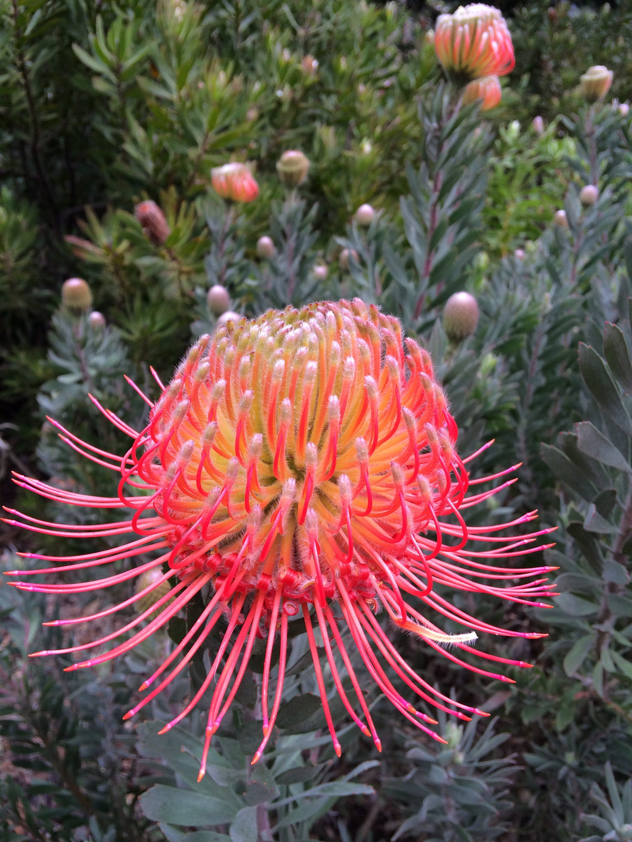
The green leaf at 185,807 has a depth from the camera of 7.9 inches.
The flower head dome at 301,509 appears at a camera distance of 6.9 inches.
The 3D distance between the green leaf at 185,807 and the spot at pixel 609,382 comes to 6.5 inches.
